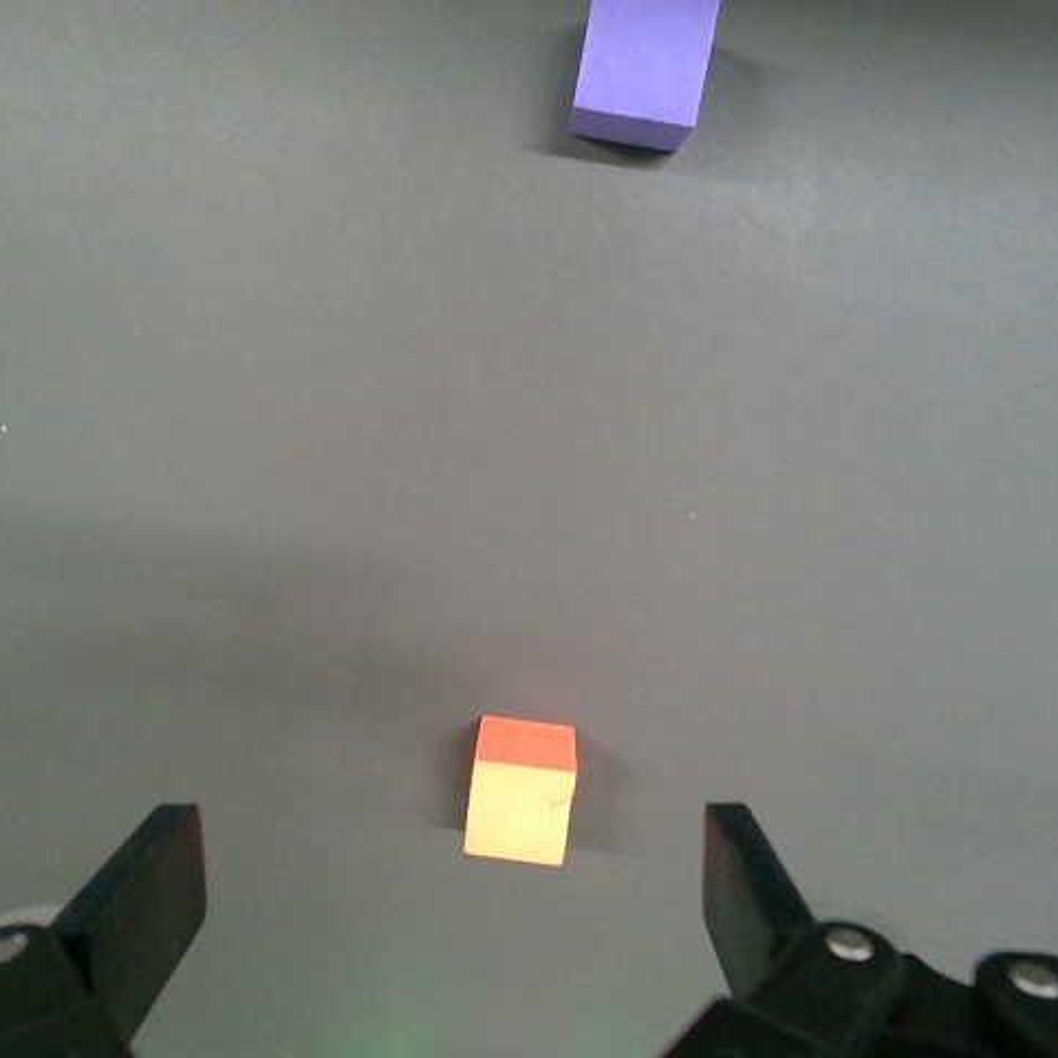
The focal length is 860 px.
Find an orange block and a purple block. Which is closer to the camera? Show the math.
Orange block: at (521, 792), depth: about 49.7 cm
Purple block: at (646, 73), depth: about 41.0 cm
Compare the depths: 41.0 < 49.7
Closer to the camera: purple block
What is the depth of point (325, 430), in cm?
51.7
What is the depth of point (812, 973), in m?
0.10
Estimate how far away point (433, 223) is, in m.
0.49
